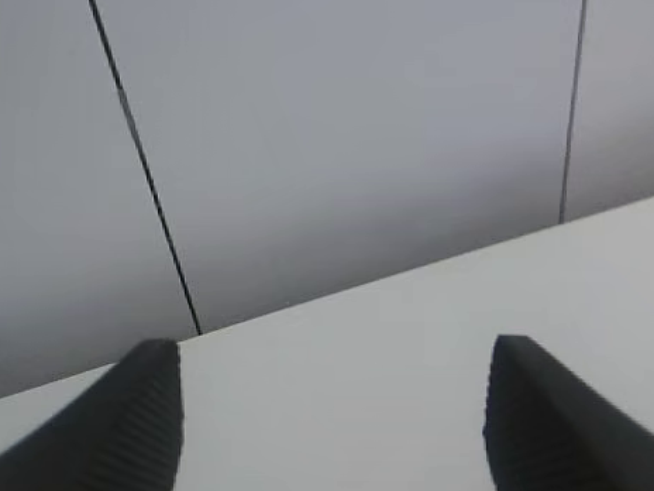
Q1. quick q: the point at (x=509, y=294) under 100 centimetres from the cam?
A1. yep

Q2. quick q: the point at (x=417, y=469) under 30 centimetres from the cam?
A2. nope

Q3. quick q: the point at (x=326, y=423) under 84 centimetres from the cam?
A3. yep

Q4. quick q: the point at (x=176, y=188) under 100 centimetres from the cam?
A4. yep

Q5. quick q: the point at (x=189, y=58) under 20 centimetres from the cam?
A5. nope

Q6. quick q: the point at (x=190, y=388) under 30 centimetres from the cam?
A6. nope

